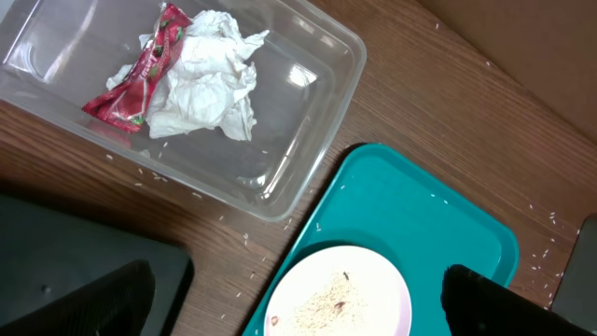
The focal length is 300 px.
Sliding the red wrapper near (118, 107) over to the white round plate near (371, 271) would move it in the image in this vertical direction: down.
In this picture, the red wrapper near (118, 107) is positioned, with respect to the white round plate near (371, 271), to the left.
